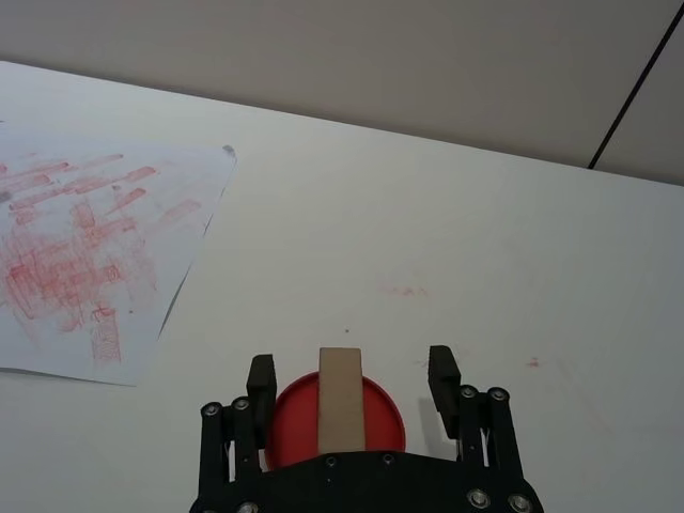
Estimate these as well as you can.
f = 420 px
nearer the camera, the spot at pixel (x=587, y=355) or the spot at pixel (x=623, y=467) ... The spot at pixel (x=623, y=467).
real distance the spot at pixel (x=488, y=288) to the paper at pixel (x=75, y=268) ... 25.9 cm.
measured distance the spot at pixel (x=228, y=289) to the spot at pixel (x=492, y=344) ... 16.0 cm.
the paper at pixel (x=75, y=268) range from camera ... 25.5 cm.
